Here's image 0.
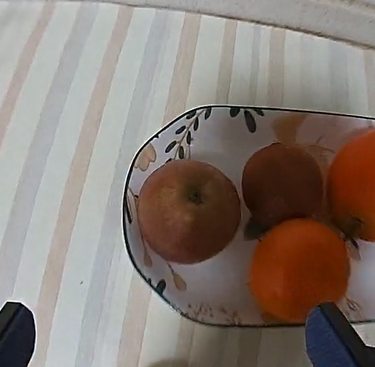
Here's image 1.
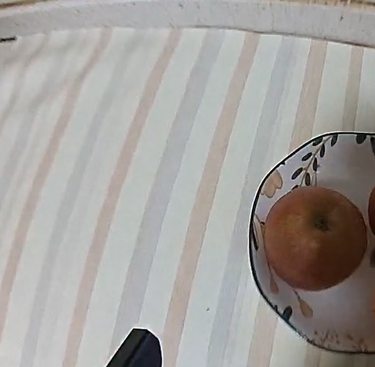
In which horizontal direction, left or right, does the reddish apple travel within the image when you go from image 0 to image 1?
Right.
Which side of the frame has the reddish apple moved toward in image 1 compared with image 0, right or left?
Right.
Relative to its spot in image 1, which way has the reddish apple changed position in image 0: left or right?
Left.
